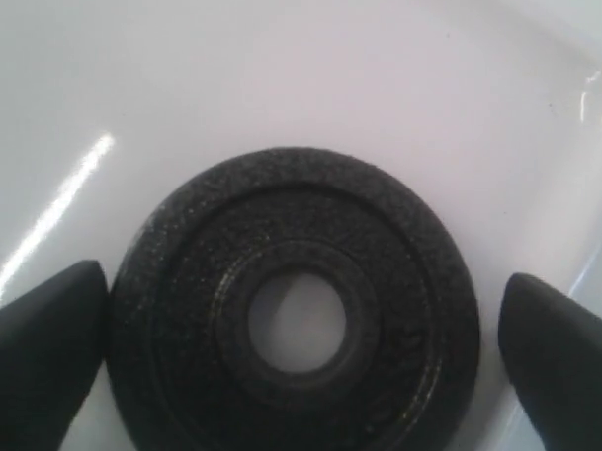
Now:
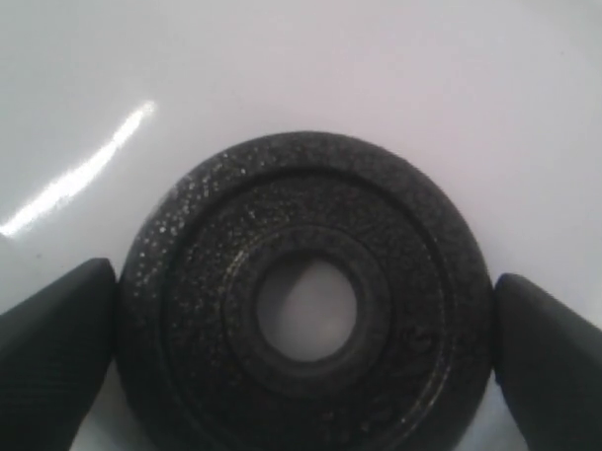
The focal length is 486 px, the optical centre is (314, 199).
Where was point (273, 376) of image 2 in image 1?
moved
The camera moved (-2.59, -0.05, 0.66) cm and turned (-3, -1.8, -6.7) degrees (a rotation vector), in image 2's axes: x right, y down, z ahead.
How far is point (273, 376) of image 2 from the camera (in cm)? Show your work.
In image 1: it moved, so can't triangulate
Depth ≈ 10.1 cm
